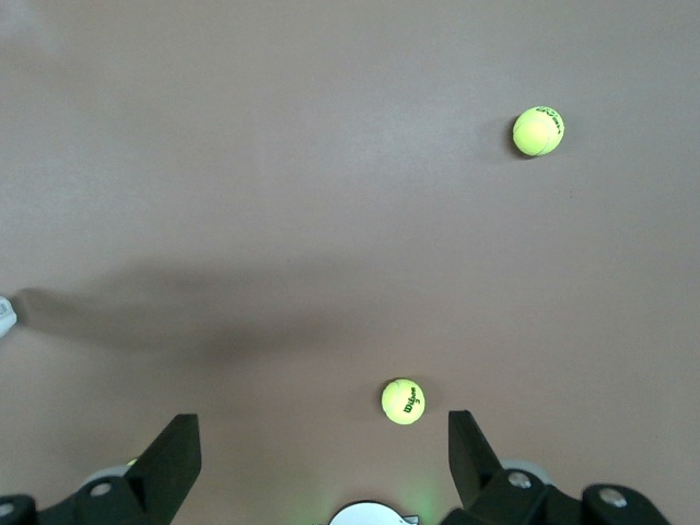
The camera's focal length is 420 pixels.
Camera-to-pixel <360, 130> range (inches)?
25.0 inches

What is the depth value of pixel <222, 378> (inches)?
28.0 inches

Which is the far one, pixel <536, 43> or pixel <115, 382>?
pixel <115, 382>

